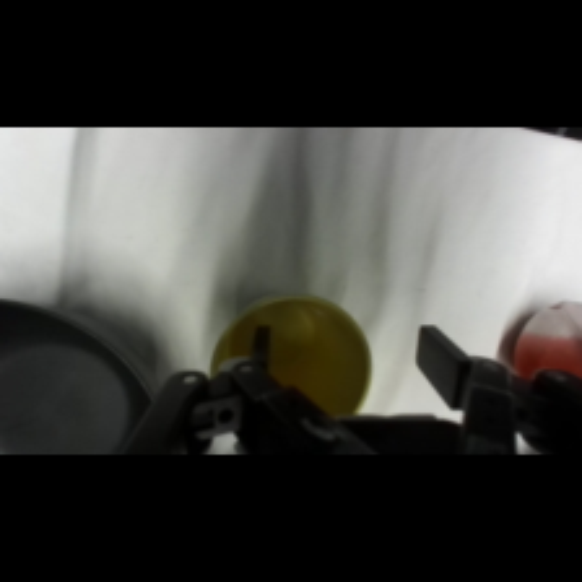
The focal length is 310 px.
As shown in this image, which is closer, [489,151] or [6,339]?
[6,339]

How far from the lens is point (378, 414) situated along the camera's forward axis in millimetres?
248

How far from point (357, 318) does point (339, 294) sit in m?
0.023

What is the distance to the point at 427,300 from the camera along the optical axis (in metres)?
0.243

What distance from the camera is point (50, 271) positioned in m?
0.202

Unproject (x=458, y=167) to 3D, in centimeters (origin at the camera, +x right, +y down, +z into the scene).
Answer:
(12.4, -9.5, 23.5)

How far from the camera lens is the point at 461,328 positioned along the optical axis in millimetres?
250

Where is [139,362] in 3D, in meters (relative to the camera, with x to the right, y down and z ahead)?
(-0.086, 0.038, 0.178)

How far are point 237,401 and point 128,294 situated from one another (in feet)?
0.486

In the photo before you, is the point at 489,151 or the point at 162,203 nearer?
the point at 162,203

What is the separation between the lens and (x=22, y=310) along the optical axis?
158 mm

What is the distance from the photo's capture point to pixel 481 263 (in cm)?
24.7

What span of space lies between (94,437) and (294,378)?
0.144 meters

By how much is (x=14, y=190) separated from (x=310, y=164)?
188 millimetres

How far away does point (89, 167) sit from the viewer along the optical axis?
19.9cm

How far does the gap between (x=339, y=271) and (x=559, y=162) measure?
19.7cm

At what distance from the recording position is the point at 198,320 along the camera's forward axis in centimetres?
22.0

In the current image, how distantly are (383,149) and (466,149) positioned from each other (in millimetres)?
65

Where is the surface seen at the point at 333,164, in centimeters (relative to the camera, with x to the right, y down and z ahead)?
(2.9, -9.2, 22.1)

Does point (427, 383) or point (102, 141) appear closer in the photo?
point (102, 141)

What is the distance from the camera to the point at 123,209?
0.671ft
